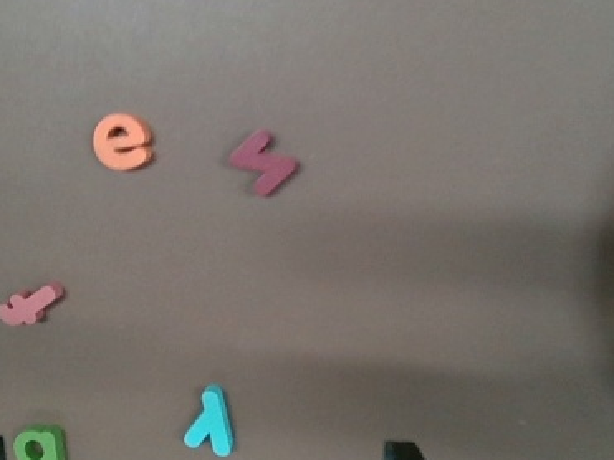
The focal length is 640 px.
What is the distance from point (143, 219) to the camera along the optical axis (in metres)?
0.302

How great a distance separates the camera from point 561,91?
27.9cm

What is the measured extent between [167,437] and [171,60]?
0.189m

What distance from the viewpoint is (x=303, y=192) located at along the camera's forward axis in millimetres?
295

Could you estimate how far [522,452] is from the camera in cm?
31.2

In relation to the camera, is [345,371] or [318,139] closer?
[318,139]

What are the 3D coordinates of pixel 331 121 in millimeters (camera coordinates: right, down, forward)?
(10, -48, 288)

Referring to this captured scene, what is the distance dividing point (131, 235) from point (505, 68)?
0.185m

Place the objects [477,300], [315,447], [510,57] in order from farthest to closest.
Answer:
[315,447] > [477,300] > [510,57]

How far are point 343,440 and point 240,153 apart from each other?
149 millimetres

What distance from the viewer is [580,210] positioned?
28.8cm

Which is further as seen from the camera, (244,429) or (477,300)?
(244,429)

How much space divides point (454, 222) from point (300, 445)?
0.437ft

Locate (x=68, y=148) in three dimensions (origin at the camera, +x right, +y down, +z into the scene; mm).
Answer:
(-115, -40, 298)

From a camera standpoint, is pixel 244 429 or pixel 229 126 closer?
pixel 229 126

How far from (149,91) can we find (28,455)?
201 millimetres

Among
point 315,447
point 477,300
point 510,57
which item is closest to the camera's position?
point 510,57

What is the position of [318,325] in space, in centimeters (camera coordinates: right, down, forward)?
(0.5, 4.5, 30.7)

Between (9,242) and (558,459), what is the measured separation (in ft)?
0.936

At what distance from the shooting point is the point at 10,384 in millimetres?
325

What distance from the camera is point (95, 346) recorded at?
0.317 meters

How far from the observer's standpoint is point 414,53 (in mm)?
280

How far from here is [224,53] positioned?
0.285m
